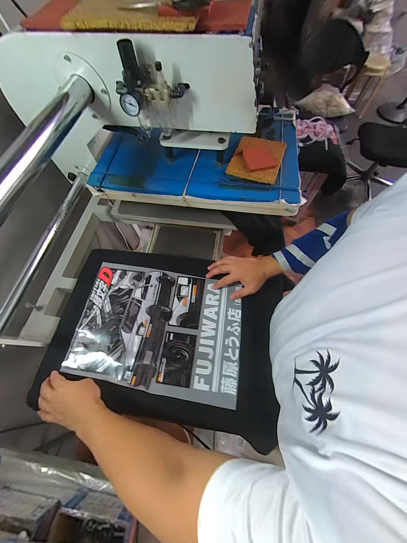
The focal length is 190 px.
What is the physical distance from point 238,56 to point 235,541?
0.670 meters

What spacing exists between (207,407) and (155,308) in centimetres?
26.1

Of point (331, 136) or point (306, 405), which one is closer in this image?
point (306, 405)

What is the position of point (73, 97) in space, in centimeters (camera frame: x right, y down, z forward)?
(-31.4, -42.0, 46.9)

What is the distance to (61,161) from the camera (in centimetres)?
65.9

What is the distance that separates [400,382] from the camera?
5.76 inches

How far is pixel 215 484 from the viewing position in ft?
0.634

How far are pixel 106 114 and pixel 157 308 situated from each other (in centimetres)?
52.1

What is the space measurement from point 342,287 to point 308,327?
7.7cm

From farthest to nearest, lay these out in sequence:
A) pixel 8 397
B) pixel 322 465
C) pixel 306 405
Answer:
1. pixel 8 397
2. pixel 306 405
3. pixel 322 465

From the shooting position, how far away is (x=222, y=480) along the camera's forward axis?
195mm

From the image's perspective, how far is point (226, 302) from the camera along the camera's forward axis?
20.63 inches

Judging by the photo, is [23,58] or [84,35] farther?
[23,58]

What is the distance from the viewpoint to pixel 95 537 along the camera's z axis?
436 millimetres

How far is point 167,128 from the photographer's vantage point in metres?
0.493

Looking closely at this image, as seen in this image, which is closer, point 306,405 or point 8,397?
point 306,405

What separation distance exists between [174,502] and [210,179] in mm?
621

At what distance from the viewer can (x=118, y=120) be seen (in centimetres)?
51.4

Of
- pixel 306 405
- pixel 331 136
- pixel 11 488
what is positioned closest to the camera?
pixel 306 405

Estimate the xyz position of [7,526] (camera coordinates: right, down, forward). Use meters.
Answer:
(-0.411, 0.534, 0.406)

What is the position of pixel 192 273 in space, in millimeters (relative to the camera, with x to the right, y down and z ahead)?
(-31, 5, 560)

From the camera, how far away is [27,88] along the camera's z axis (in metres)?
0.475

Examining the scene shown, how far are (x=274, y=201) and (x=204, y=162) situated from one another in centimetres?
23.0
